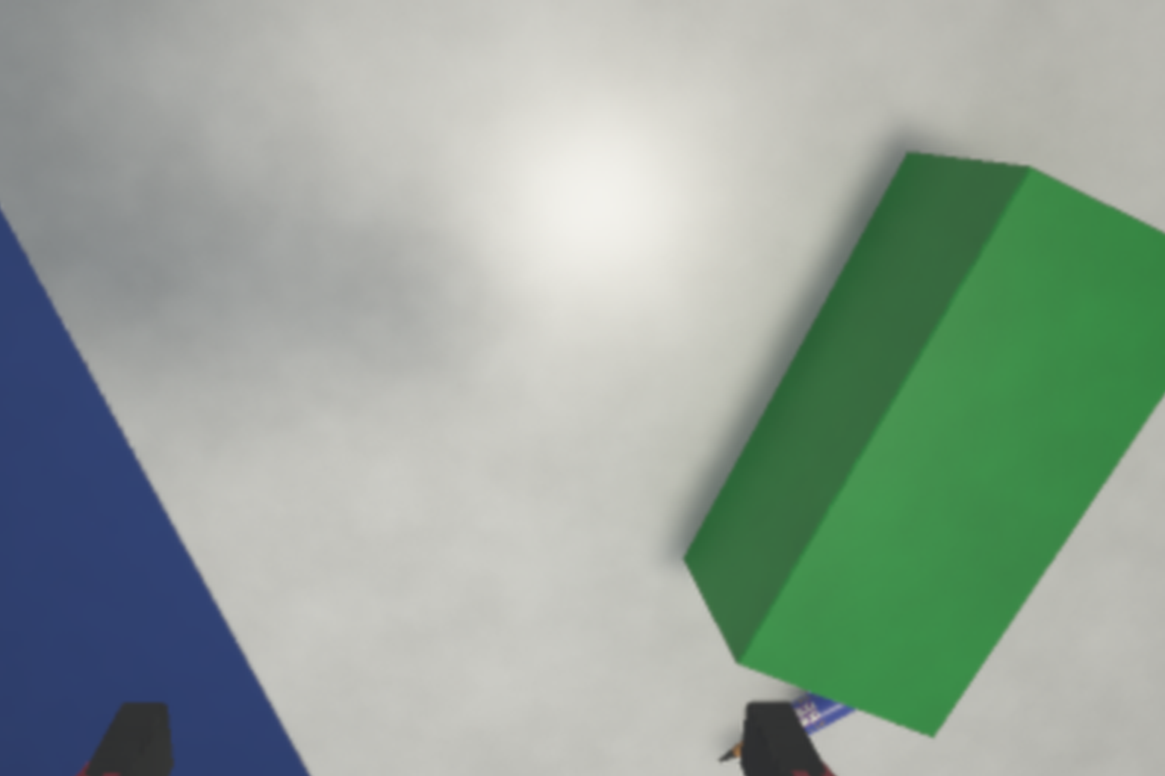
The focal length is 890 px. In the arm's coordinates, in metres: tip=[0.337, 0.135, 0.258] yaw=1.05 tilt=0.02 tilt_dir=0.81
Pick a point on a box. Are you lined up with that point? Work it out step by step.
Box: at (945, 432)
Where the gripper would land: (451, 362)
Gap right in the image ≈ 0.163 m
Gap up in the image ≈ -0.001 m
Image right, in the arm's axes = (cos(yaw), sin(yaw)) = (cos(1.05), sin(1.05)) = (0.498, 0.867)
Image up, in the arm's axes = (-sin(yaw), cos(yaw)) = (-0.867, 0.498)
Move = gap right * image right + gap up * image up = 0.163 * (0.498, 0.867) + (-0.001) * (-0.867, 0.498) = (0.082, 0.141) m
Goal = tip + move = (0.337, 0.135) + (0.082, 0.141) = (0.419, 0.276) m
Distance to move = sqrt(0.082^2 + 0.141^2) = 0.163 m
Lined up (within 0.02 m)? 0.163 >= 0.02, so no
